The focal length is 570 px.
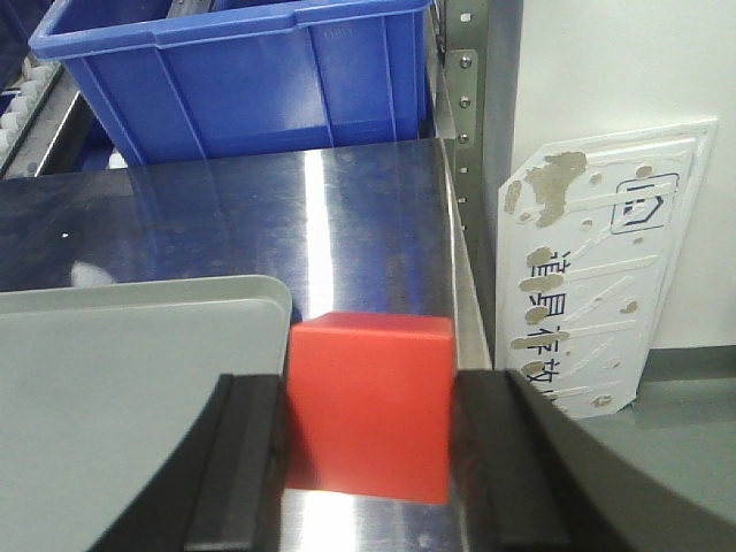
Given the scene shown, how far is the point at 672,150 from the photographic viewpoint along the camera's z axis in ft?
2.782

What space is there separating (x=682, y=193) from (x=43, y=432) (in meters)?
0.903

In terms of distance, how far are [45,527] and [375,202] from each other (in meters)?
0.330

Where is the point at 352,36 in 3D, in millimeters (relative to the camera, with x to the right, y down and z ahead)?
(-15, -199, 517)

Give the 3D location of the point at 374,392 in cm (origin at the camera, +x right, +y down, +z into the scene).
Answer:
(0.1, 2.6, 10.9)

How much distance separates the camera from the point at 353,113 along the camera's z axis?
585 millimetres

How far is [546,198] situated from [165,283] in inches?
24.66

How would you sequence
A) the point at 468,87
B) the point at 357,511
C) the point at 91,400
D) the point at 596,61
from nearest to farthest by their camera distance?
the point at 357,511, the point at 91,400, the point at 468,87, the point at 596,61

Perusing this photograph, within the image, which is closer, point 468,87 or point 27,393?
point 27,393

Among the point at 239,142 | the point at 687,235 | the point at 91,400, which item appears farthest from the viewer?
the point at 687,235

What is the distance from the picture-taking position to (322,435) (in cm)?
11.2

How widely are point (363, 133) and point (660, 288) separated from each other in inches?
27.55

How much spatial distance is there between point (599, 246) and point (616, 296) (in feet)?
0.440

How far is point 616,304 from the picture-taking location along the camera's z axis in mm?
1039

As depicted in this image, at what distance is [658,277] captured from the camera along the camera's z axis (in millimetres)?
1011

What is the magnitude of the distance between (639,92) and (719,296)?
50.9cm

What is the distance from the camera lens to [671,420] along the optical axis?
123.3cm

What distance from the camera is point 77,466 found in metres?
0.340

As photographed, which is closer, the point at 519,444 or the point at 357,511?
the point at 519,444

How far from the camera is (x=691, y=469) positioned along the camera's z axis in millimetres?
1154

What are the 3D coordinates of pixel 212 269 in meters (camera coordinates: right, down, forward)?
(-0.127, 0.011, 0.463)

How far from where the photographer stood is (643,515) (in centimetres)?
6.7

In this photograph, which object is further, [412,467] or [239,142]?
[239,142]
